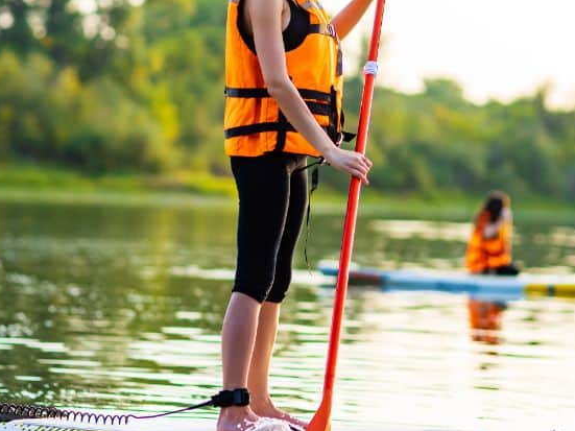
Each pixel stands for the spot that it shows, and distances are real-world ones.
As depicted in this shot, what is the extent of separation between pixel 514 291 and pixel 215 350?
666 centimetres

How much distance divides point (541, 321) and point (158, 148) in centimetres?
4979

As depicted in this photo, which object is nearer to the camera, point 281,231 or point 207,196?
point 281,231

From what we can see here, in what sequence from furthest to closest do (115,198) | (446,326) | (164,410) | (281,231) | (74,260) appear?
(115,198), (74,260), (446,326), (164,410), (281,231)

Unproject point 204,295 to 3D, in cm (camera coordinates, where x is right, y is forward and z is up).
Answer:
(-87, 1466, -84)

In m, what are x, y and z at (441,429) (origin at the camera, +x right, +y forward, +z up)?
(0.68, 6.21, -0.95)

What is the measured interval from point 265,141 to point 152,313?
7294 millimetres

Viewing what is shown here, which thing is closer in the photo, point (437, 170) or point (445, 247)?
point (445, 247)

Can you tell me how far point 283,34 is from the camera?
568 cm

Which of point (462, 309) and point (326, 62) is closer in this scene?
point (326, 62)

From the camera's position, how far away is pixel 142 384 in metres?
8.49

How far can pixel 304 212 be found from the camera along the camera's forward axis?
6.01m

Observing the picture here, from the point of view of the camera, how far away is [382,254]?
78.8ft

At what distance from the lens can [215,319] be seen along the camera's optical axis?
1243 cm

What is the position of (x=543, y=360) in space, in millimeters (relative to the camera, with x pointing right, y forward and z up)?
(1911, 10475, -1084)

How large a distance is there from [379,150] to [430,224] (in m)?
33.0

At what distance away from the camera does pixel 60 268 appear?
1735cm

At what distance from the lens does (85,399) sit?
7914 mm

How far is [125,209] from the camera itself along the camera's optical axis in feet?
141

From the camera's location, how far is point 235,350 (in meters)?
5.80

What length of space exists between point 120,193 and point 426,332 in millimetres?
48308

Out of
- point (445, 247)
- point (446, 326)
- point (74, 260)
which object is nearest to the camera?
point (446, 326)

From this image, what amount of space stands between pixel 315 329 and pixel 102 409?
185 inches
